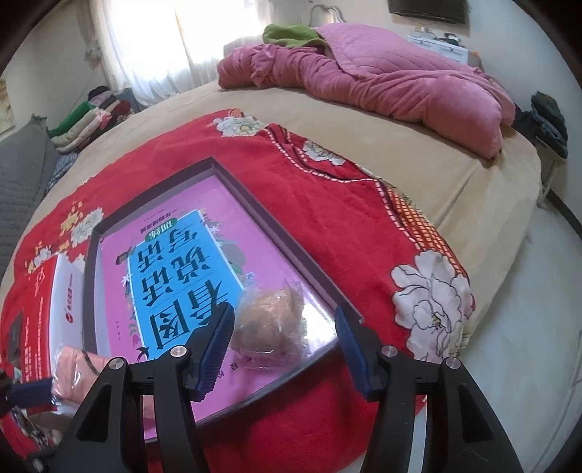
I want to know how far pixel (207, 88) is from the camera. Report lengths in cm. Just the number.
109.6
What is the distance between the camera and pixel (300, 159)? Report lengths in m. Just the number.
0.301
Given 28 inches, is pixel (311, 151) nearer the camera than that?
Yes.
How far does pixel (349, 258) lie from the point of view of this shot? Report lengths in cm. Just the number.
18.6
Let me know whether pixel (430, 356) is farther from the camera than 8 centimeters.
Yes.
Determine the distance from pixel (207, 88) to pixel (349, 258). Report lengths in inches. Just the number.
58.5
